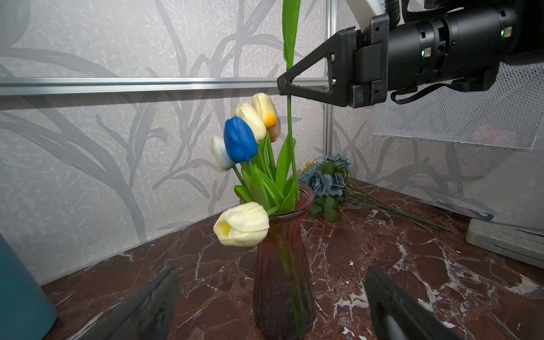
(1) gripper axis vs the stem at [291, 146]: inside 1.7 centimeters?
A: Yes
B: No
Solution: B
(2) What's the remaining forward stroke to the red vase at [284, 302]?
A: 6.7 centimeters
B: 9.6 centimeters
Solution: B
(3) Is the gripper going to be short of the stem at [291, 146] even after moving 30 centimeters in the direction it points?
A: Yes
B: No
Solution: B
(4) How far must you still advance to be level with the blue tulip at [240, 143]?
A: 6.1 centimeters
B: 38.1 centimeters
C: 11.3 centimeters
D: 20.7 centimeters
Solution: C
(5) hand lined up w/ the blue tulip at [240, 143] to within 2 centimeters?
A: No
B: Yes
Solution: A
(6) If I want the fingers aimed exactly at the red vase, how do I shift them without going forward?
A: right 1.9 centimeters; up 18.8 centimeters
B: right 1.9 centimeters; down 18.8 centimeters
Solution: B
